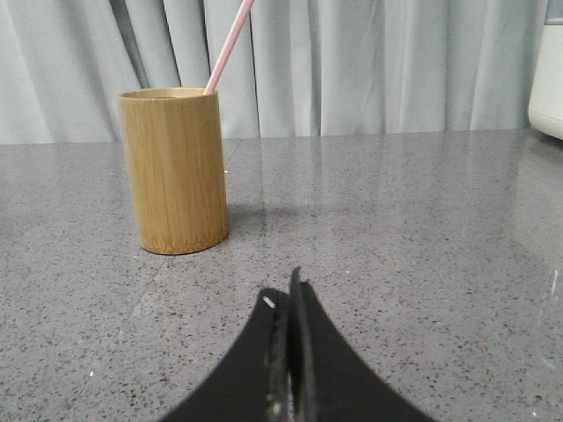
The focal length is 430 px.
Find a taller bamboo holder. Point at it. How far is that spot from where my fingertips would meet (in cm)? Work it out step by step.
Where the fingertips would meet: at (289, 319), depth: about 11.7 cm
Taller bamboo holder: at (173, 170), depth: about 34.1 cm
Forward = object depth - fingertip depth = 34.1 - 11.7 = 22.4 cm
Right of the fingertips: about -8.5 cm
Down from the fingertips: about -5.6 cm
Straight-line distance = sqrt(forward^2 + right^2 + down^2) = sqrt(22.4^2 + (-8.5)^2 + (-5.6)^2) = 24.6 cm
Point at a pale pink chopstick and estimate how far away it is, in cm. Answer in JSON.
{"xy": [227, 43], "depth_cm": 34.8}
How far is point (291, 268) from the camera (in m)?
0.34
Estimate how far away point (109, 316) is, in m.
0.29
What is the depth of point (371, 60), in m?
0.72
